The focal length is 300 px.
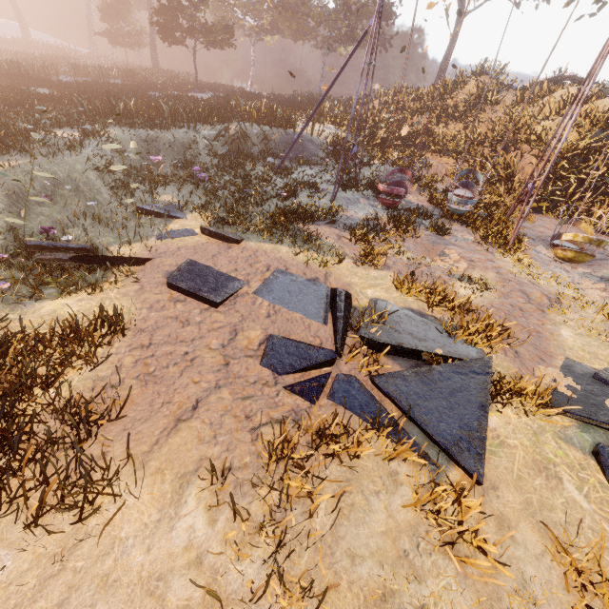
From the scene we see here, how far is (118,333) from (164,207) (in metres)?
5.29

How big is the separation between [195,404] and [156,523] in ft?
4.39

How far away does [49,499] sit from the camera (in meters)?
3.01

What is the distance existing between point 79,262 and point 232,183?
6.53 meters

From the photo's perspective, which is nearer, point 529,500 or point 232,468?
point 232,468

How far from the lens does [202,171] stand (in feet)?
41.5

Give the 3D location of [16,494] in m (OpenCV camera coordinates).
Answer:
(-2.68, 1.77, 2.83)

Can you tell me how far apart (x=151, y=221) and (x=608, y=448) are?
10.4 meters

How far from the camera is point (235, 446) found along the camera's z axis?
347 centimetres

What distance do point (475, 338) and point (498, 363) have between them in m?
0.66

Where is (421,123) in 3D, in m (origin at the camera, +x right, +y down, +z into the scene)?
(7.90, -12.28, 20.62)

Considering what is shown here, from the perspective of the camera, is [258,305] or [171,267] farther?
[171,267]

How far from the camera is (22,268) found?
5.91 metres

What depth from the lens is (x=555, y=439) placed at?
4359 millimetres

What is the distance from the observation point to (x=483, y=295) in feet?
24.0

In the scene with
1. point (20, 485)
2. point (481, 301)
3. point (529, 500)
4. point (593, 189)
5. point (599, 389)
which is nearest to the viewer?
point (20, 485)

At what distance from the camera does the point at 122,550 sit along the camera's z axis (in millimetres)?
2668

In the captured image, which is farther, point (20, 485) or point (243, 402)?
point (243, 402)

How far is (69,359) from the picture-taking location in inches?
179

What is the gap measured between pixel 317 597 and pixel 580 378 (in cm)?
566

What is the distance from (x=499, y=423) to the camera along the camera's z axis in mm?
4465

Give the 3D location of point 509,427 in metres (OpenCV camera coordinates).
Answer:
(2.99, 1.79, 4.43)

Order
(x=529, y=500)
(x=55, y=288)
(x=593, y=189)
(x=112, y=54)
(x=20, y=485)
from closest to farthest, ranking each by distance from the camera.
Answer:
(x=20, y=485), (x=529, y=500), (x=55, y=288), (x=593, y=189), (x=112, y=54)
